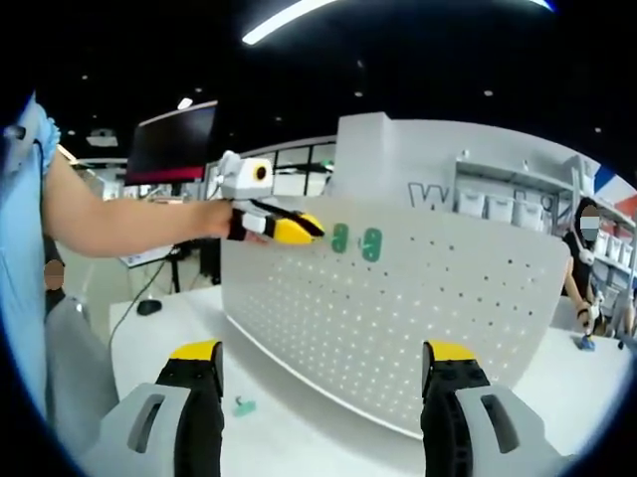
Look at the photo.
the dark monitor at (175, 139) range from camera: 25 inches
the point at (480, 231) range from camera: 7 inches
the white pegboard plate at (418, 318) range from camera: 9 inches
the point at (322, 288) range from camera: 13 inches
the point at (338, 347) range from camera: 13 inches
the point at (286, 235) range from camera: 10 inches
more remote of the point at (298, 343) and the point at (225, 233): the point at (298, 343)
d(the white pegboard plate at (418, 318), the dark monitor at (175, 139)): 40 inches
